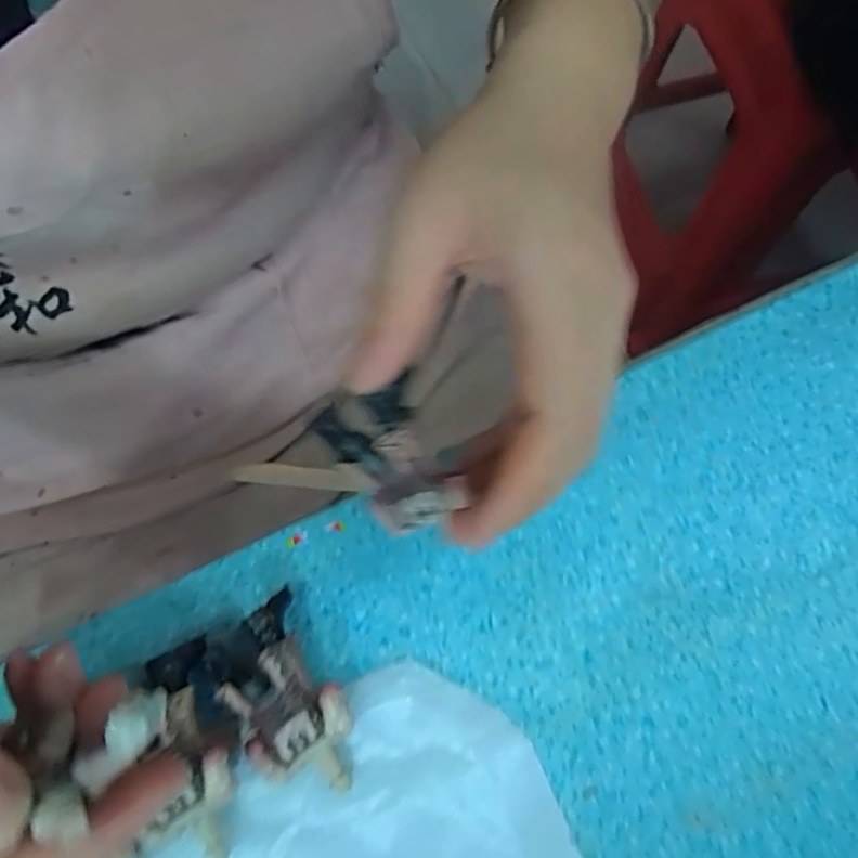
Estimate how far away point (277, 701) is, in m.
0.191
